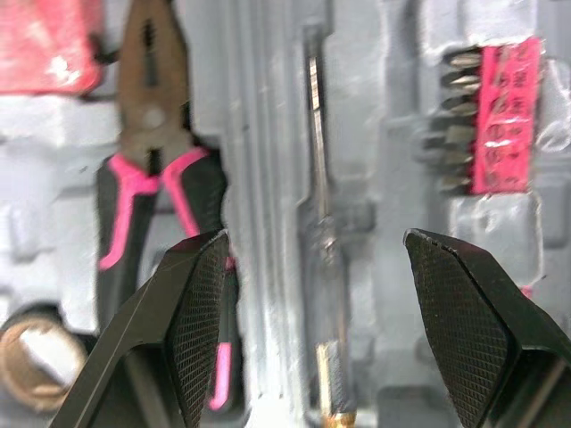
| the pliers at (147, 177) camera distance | 12.2 cm |
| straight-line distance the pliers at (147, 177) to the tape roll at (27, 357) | 9.4 cm |
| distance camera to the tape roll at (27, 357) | 14.3 cm |
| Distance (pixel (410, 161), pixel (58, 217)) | 13.0 cm |
